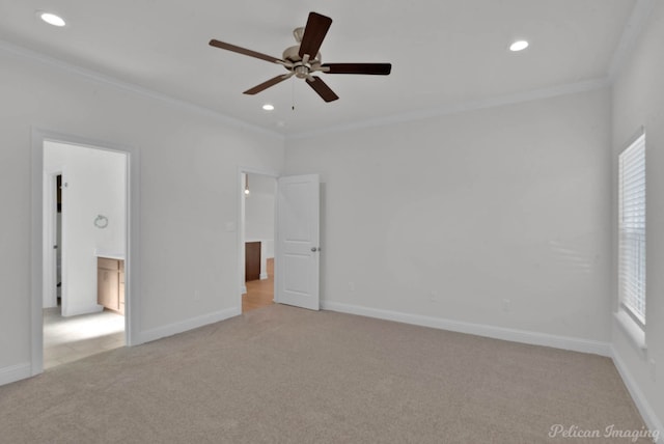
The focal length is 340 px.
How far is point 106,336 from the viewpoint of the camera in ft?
12.8

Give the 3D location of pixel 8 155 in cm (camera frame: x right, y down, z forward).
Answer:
(-264, -55, 277)

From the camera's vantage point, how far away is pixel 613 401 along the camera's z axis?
2.52m

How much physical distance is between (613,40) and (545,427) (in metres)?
2.93

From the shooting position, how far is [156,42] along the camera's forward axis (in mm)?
2727

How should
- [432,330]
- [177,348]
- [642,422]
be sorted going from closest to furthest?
1. [642,422]
2. [177,348]
3. [432,330]

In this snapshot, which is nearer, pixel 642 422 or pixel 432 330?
pixel 642 422

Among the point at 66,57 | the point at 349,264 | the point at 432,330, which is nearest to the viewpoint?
the point at 66,57

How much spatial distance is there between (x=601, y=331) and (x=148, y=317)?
4.75m

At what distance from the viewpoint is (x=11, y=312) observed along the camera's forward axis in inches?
110

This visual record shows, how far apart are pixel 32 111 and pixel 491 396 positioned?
4428 mm

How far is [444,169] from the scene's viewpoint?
4.27 meters

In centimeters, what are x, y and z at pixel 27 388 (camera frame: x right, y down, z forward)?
(-240, 131, 267)

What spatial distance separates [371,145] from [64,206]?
440 cm

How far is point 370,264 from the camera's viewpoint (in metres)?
4.80

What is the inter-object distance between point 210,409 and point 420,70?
3.36 metres

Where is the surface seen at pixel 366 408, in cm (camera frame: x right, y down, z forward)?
(25, 134, 245)

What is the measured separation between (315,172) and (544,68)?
316cm

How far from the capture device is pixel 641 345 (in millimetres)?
2379

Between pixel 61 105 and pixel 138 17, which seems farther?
pixel 61 105

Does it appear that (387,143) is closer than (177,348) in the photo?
No

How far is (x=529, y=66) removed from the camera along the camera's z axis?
314 centimetres

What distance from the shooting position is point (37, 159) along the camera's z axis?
293 centimetres
